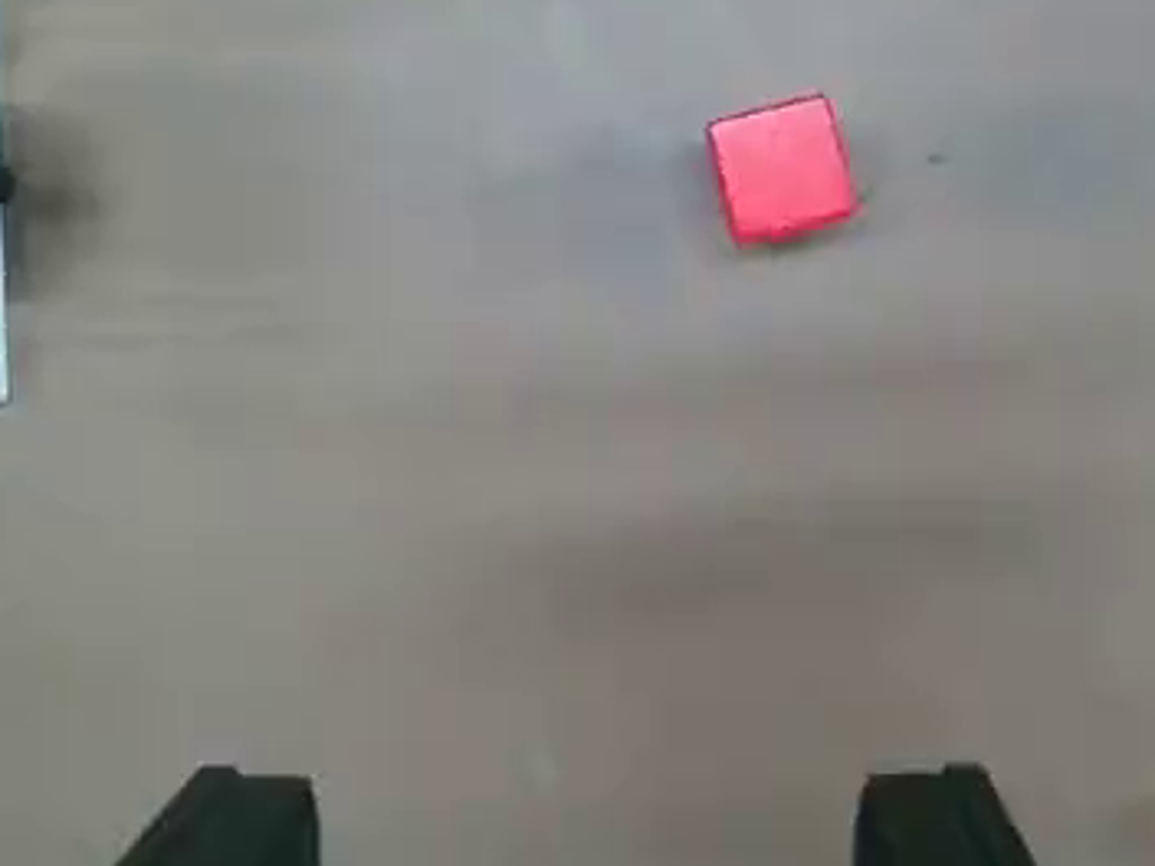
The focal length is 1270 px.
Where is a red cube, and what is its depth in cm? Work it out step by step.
Pixel: (779, 159)
Opposite edges: (766, 109), (797, 233)
Size in the image = sqrt((797 - 766)**2 + (233 - 109)**2) = 128 px
Actual size ~ 4.9 cm
Depth = focal length * actual size / size in the image = 1270 * 4.9 / 128 = 48.6 cm
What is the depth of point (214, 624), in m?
0.638
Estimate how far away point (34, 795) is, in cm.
65.3
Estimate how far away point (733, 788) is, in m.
0.649
